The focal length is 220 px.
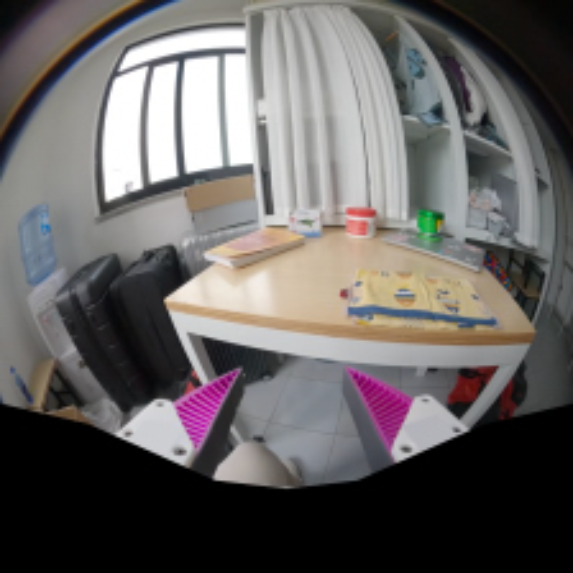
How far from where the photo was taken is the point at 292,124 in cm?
61.7

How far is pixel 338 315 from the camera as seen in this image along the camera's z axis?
0.31m

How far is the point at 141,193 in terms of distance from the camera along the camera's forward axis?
1044 mm

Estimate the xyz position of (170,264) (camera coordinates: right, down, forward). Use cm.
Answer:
(-53.0, -9.6, 91.7)

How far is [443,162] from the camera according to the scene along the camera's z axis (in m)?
0.66

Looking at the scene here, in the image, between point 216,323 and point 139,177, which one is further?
point 139,177

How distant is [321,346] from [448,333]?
0.19m

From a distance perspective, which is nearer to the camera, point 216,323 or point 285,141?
point 216,323

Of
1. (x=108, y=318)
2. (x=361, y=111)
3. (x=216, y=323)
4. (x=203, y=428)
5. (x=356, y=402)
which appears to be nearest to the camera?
(x=203, y=428)

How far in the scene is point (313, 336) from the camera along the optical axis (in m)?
0.31

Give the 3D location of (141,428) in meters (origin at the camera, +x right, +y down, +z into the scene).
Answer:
(-0.063, 0.062, 0.065)

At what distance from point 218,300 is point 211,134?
4.283 ft

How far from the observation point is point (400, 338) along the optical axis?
0.883 feet

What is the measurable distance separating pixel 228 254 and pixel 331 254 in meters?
0.25

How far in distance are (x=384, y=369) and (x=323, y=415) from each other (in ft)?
1.38

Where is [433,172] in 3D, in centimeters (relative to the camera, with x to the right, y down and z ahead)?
(71.9, -55.5, 81.0)

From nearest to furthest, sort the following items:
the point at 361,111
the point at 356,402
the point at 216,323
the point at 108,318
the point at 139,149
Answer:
the point at 356,402, the point at 216,323, the point at 361,111, the point at 108,318, the point at 139,149

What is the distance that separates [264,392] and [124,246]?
109.5cm

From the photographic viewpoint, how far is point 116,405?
74.4 cm

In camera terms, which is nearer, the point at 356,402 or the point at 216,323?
the point at 356,402

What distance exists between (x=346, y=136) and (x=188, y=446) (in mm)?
846

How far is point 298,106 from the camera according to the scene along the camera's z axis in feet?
1.90

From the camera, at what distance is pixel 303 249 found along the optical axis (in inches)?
23.26
